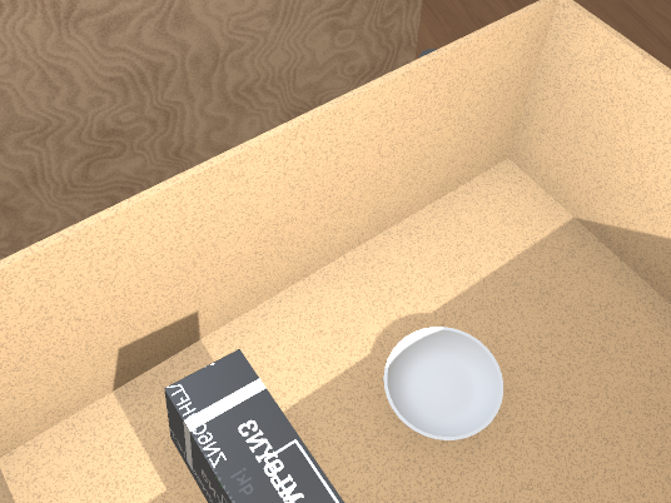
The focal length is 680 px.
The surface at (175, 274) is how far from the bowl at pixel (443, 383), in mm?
around 256 mm
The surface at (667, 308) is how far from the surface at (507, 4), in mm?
around 1641 mm
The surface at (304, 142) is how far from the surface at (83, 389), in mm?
around 283 mm
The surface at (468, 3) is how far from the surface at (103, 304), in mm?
around 1845 mm
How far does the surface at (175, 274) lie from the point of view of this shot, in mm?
around 544 mm
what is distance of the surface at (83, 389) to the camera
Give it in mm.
around 584 mm
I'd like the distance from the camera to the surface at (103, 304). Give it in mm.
around 516 mm
